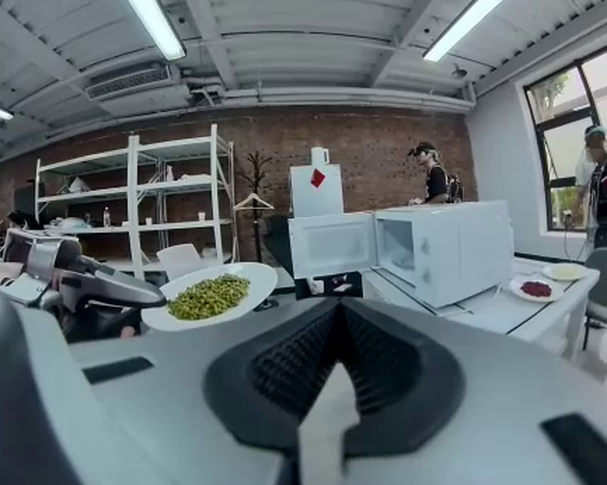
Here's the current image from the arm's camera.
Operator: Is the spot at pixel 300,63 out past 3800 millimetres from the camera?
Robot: No.
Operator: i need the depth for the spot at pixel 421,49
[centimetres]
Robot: The camera is 155.2 centimetres from the spot at pixel 421,49.
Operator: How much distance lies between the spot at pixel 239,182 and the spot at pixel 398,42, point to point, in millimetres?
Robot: Roughly 2435 millimetres.
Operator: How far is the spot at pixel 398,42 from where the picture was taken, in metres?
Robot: The spot at pixel 398,42 sits about 1.367 metres away.
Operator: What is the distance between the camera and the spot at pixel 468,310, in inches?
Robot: 15.7 inches.
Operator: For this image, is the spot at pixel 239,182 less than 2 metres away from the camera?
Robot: No.
